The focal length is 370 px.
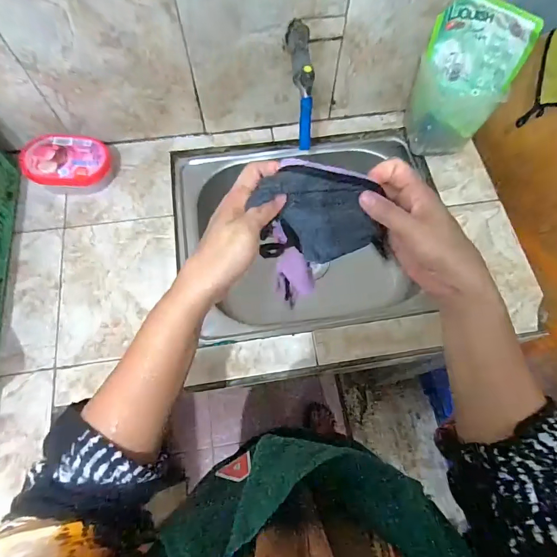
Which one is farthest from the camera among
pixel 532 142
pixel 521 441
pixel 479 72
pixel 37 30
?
pixel 532 142

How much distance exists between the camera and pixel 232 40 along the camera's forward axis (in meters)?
0.57

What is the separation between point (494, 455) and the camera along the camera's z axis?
1.019 feet

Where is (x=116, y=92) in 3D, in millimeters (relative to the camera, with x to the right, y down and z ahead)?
(-274, -316, 631)

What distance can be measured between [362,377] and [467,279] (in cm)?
30.8

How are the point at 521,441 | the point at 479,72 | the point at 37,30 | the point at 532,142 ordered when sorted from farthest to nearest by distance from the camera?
1. the point at 532,142
2. the point at 479,72
3. the point at 37,30
4. the point at 521,441

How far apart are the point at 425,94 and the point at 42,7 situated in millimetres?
600

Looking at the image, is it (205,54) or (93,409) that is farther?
(205,54)

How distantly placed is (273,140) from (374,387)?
0.51 m

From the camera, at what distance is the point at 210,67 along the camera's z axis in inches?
24.24

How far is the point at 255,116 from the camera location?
713mm

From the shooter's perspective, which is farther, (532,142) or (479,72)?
(532,142)

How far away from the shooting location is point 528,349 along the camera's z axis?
0.94 m

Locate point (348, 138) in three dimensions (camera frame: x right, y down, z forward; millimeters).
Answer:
(145, -291, 776)

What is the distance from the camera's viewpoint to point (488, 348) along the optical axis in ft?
1.03

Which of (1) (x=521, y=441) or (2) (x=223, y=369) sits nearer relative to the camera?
(1) (x=521, y=441)

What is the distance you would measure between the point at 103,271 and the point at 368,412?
0.49m

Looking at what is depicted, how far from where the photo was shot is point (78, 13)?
51.1cm

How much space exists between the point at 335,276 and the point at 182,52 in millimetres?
425

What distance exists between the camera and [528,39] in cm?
53.4

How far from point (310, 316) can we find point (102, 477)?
36.9 centimetres

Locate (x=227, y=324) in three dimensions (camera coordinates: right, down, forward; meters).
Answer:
(-0.086, 0.078, 0.632)

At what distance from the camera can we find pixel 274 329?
0.61m
